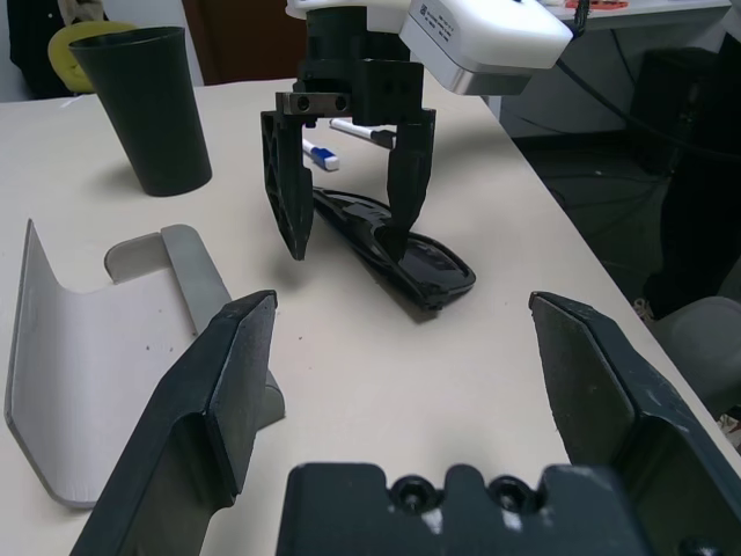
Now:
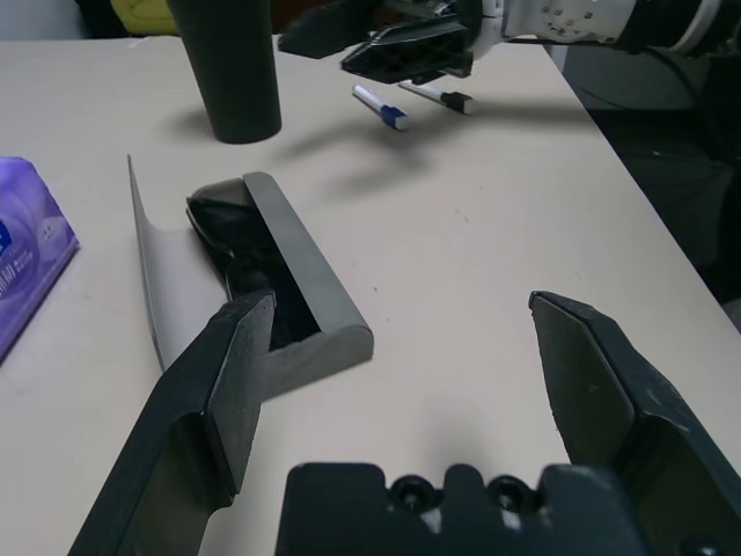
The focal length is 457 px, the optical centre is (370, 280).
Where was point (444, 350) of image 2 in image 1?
[370, 397]
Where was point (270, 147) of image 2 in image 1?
[200, 197]
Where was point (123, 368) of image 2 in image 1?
[17, 455]
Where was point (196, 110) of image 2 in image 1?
[124, 166]
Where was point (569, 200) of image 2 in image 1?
[497, 228]
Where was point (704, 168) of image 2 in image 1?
[643, 183]
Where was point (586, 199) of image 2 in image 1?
[513, 226]
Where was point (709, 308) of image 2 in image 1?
[635, 326]
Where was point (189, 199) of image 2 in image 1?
[105, 258]
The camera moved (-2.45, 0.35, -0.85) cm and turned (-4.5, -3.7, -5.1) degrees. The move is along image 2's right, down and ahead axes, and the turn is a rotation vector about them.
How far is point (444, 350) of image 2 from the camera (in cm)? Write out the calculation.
In image 1: (370, 397)
Lens distortion: small
Corrected for the turn = (370, 397) rotated by (4.5, 3.7, 5.1) degrees = (391, 360)
Shift in x = 391 - 444 = -53 px
Pixels from centre = 391 - 370 = 21 px
Depth = (focal length * move right - pixels from centre * move ahead) / shift = (457 * (-2.45) - 21 * (-0.85)) / (-53) = (-1119.65 - (-17.85)) / (-53) = -1101.8 / (-53) = 20.8 cm
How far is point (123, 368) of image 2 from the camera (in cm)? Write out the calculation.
In image 1: (17, 455)
Lens distortion: small
Corrected for the turn = (17, 455) rotated by (4.5, 3.7, 5.1) degrees = (58, 380)
Shift in x = 58 - 123 = -65 px
Pixels from centre = 58 - 370 = -312 px
Depth = (focal length * move right - pixels from centre * move ahead) / shift = (457 * (-2.45) - (-312) * (-0.85)) / (-65) = (-1119.65 - 265.2) / (-65) = -1384.85 / (-65) = 21.3 cm
